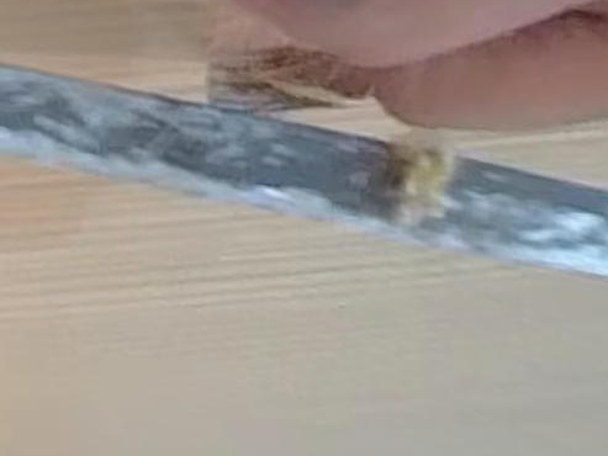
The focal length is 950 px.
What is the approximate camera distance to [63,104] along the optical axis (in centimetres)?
10.2

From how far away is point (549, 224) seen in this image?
0.366 feet

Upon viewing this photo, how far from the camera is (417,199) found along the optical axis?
0.102 meters

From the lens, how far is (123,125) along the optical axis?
103mm

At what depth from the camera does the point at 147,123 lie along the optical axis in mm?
104

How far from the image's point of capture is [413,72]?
0.328 ft

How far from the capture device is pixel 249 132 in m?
0.107

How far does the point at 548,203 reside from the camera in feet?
0.366

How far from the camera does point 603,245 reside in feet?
0.366
